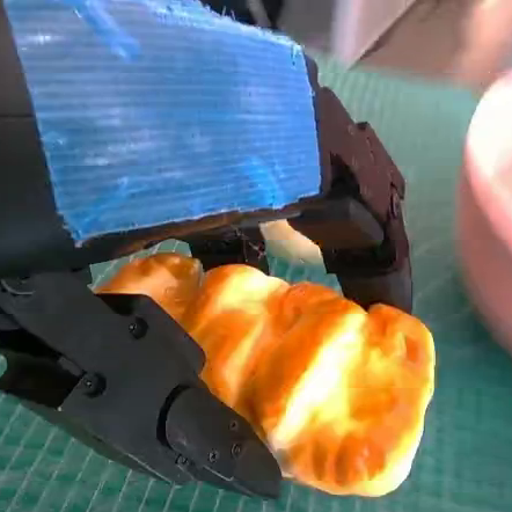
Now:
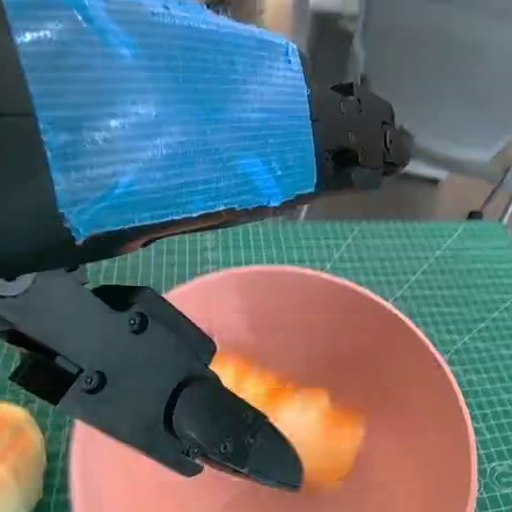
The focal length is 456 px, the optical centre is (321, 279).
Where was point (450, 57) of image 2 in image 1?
out of view
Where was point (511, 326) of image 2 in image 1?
out of view
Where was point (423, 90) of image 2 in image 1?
out of view
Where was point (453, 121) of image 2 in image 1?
out of view
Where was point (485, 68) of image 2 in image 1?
out of view
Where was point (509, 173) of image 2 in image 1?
out of view
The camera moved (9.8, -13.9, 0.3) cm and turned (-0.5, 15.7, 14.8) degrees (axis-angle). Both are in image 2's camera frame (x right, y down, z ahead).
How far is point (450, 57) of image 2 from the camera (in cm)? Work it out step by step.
Same point in image 1: out of view, so can't triangulate
Depth: about 78.6 cm
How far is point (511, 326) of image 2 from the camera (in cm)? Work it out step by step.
Same point in image 1: out of view, so can't triangulate
Depth: about 40.2 cm
